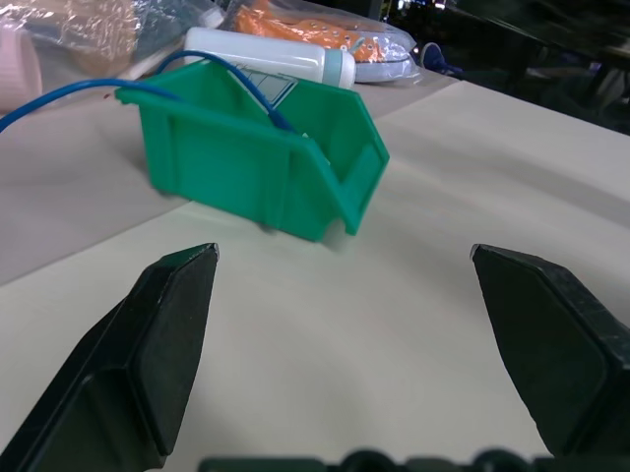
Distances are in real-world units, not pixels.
The straight-line distance between the point at column 553, row 202 and the point at column 74, row 20 is 46 cm.
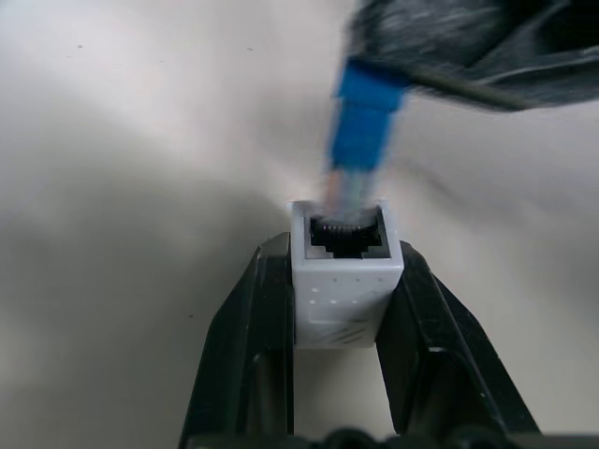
The straight-line distance between the point at column 208, row 171 and the white coupler seen at column 342, row 280 is 6 cm.
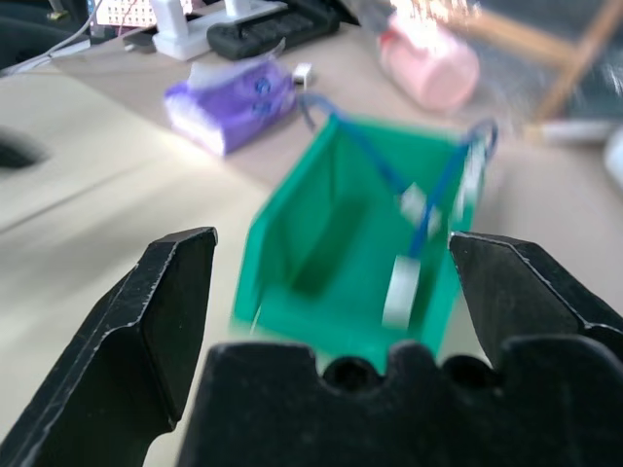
The straight-line distance between the white coupler seen at column 398, row 289 and the bin seen at column 281, row 234 is 8 cm.
